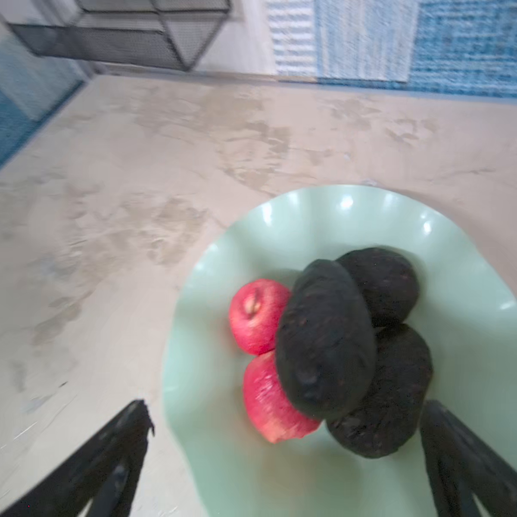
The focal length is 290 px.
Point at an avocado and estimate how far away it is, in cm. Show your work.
Pixel: (325, 338)
Edges: (275, 339), (374, 339)
Apparent span = 374 - 275 = 99 px
Real span: about 5.4 cm
Depth = focal length * real span / apparent span = 290 * 5.4 / 99 = 15.8 cm
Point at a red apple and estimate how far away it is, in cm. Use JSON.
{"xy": [278, 421], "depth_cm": 18.2}
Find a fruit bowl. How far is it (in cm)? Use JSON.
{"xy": [304, 476], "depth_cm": 17.7}
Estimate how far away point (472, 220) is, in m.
0.27
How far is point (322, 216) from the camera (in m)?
0.25
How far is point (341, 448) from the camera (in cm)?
20.0
